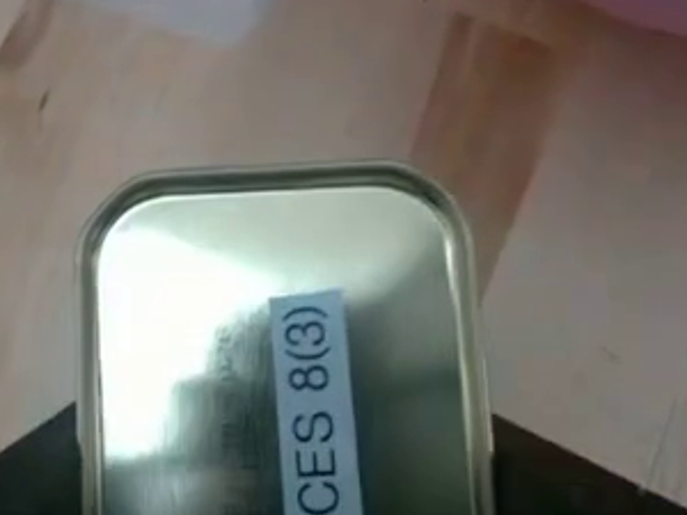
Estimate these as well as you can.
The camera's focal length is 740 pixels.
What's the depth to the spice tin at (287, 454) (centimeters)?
Roughly 8.4cm.

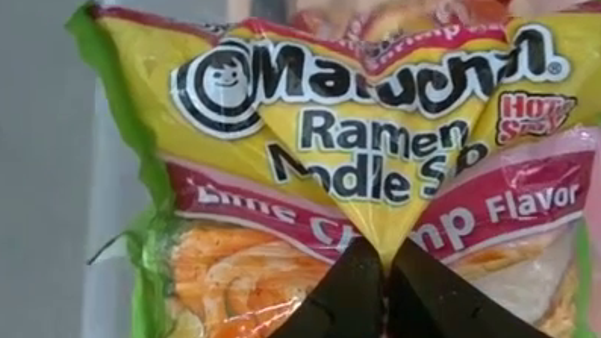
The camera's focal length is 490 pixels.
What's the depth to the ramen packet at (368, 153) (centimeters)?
Roughly 10.3cm.

